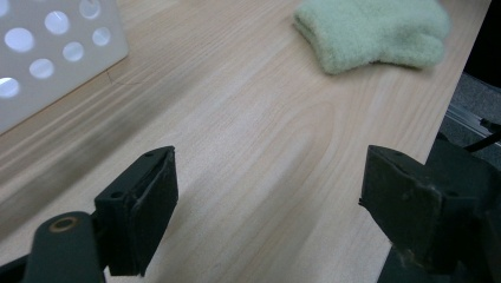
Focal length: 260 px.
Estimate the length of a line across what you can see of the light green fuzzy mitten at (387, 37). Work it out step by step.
Actual size ≈ 10.0 cm
Edge pixels: (304, 37), (446, 37)
Apparent size = 446 - 304 = 142 px
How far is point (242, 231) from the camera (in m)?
0.111
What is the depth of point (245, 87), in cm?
15.0
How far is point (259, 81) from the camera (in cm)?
15.5
